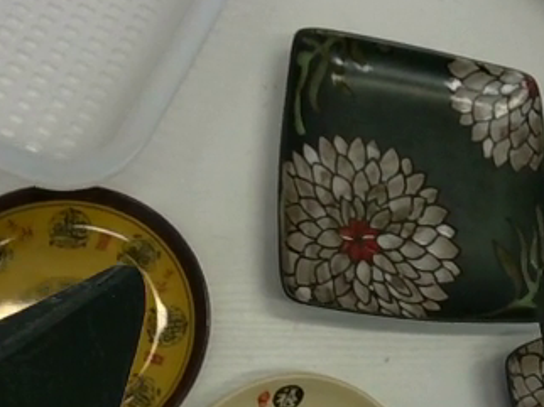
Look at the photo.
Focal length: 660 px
If you were moving the yellow plate near x=27, y=244 instead, would you move it left or right, as the camera sees it, to put it dead centre?
=> Right.
If the camera panned right, would the black white-flowered plate near x=414, y=196's distance from the centre of the view grow?
=> No.
